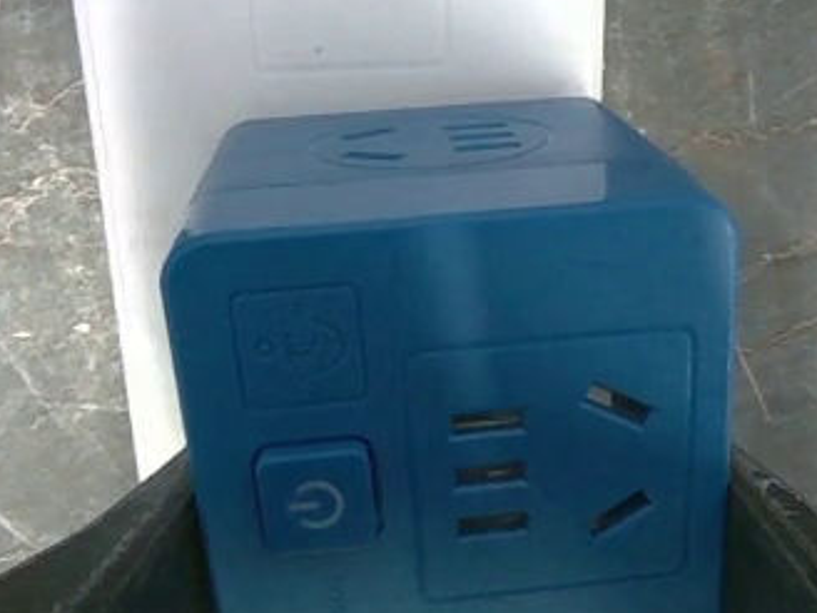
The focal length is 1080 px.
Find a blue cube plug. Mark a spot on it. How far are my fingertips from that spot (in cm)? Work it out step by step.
Where the fingertips would meet: at (471, 467), depth: about 14.9 cm
Blue cube plug: at (449, 272), depth: about 10.8 cm
Ahead = object depth - fingertip depth = 10.8 - 14.9 = -4.1 cm
Right of the fingertips: about -0.2 cm
Down from the fingertips: about -2.5 cm
Straight-line distance = sqrt(ahead^2 + right^2 + down^2) = sqrt((-4.1)^2 + (-0.2)^2 + (-2.5)^2) = 4.8 cm
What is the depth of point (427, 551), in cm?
11.9
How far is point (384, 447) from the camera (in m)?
0.114
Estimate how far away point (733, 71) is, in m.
0.202
